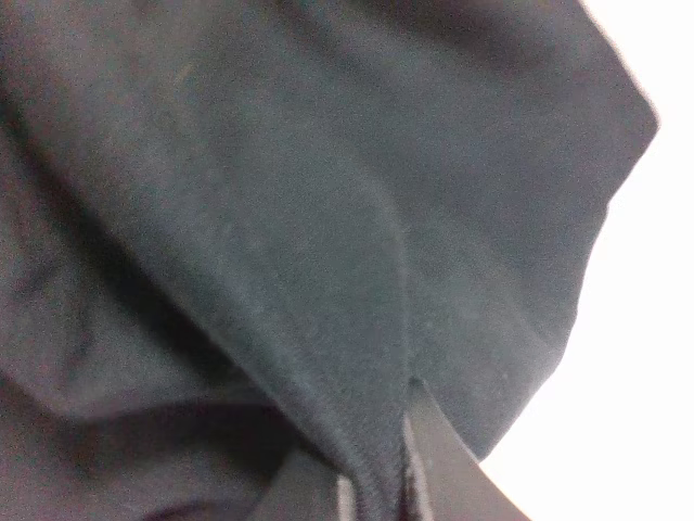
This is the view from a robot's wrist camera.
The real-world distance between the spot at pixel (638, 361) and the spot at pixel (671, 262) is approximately 65 mm.
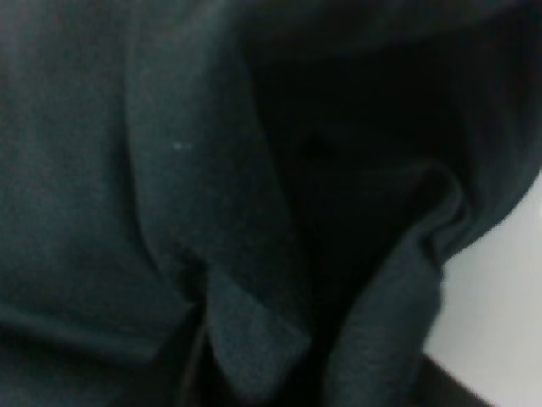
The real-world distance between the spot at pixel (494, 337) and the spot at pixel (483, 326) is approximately 3 mm.
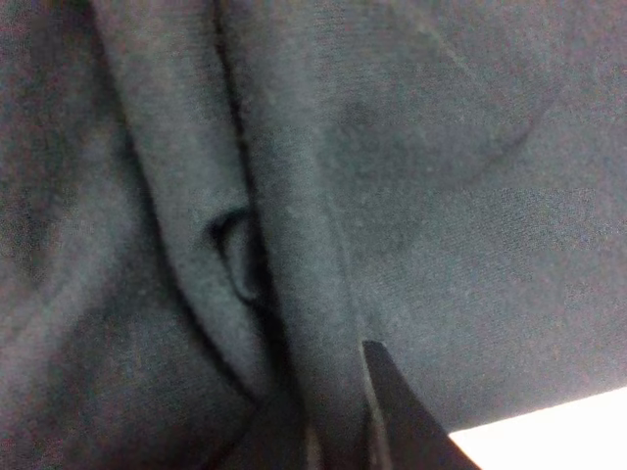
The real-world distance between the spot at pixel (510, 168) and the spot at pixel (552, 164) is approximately 11 mm.
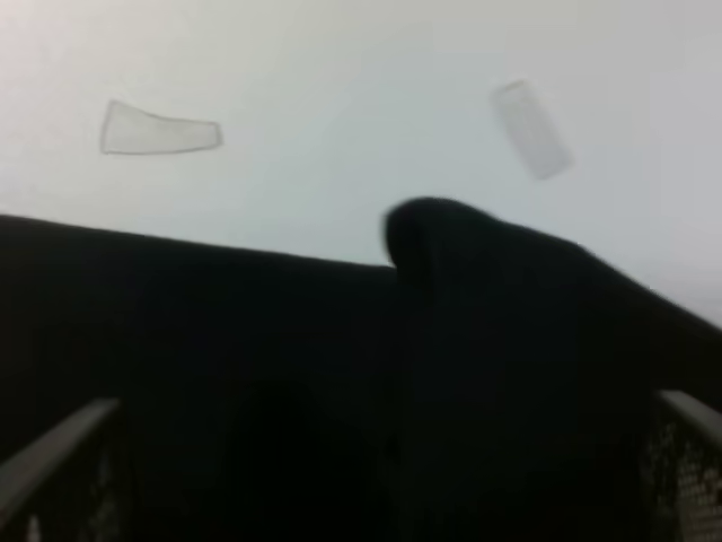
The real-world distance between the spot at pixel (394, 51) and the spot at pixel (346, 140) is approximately 26 mm.
